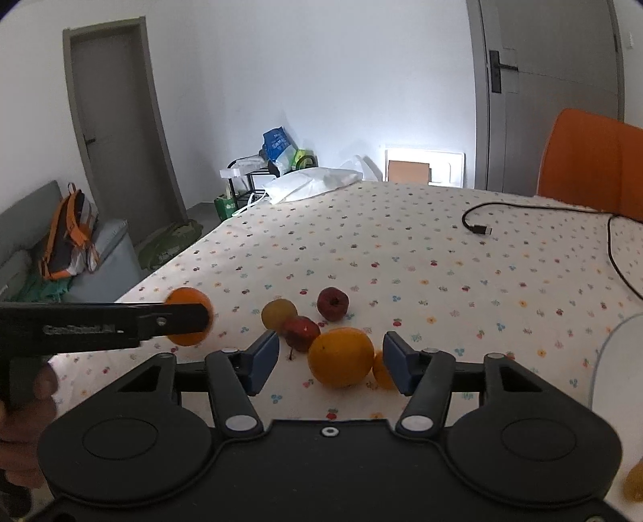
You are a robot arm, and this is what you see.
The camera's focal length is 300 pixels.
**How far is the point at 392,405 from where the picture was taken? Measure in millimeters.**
About 159 millimeters from the camera.

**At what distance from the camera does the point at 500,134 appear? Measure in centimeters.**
Maybe 126.9 centimeters.

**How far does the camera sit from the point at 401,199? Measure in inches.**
16.6 inches.

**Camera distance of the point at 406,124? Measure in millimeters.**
The depth is 1504 millimeters.

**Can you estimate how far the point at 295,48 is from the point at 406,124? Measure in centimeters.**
Around 85.1 centimeters, point to point.

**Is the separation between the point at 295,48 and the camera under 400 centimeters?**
Yes.

